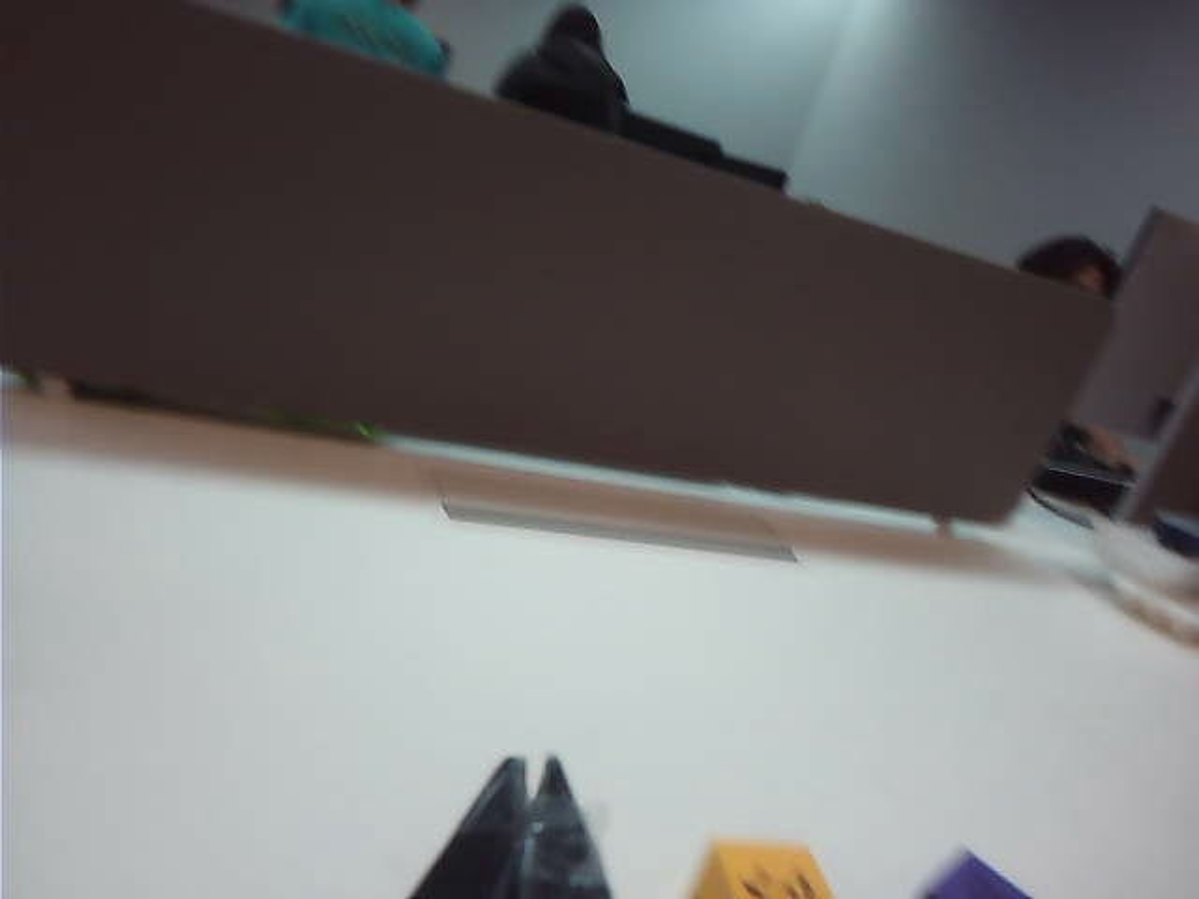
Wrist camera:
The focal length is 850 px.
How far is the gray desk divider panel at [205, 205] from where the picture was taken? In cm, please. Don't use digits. sixty-nine centimetres
